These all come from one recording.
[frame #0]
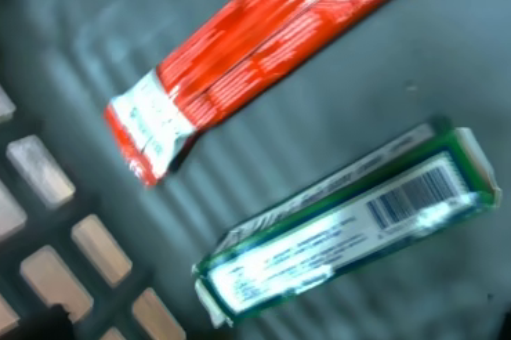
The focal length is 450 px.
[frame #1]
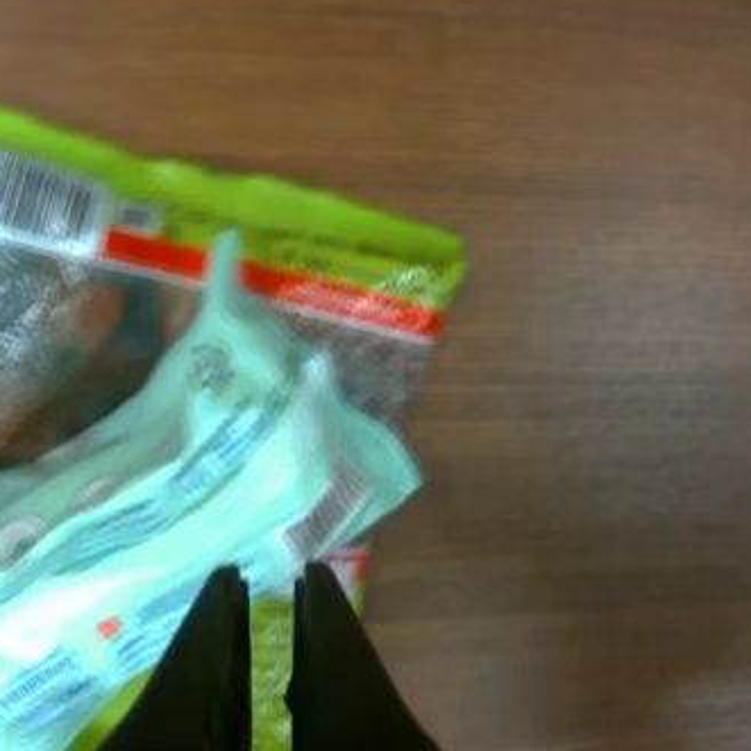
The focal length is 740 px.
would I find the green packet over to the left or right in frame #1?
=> left
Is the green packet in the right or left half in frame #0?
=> right
